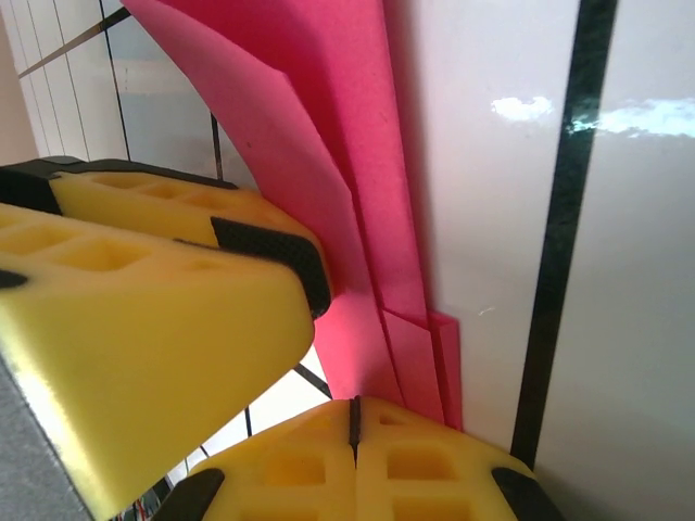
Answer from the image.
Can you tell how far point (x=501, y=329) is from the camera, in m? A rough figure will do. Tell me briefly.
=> The distance from the camera to point (x=501, y=329) is 0.06 meters.
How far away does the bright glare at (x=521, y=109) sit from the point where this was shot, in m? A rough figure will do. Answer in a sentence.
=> The distance between the camera and the bright glare at (x=521, y=109) comes out to 0.05 meters.
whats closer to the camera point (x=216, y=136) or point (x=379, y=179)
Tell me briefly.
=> Depth-wise, of point (x=216, y=136) and point (x=379, y=179), the nearer is point (x=379, y=179).
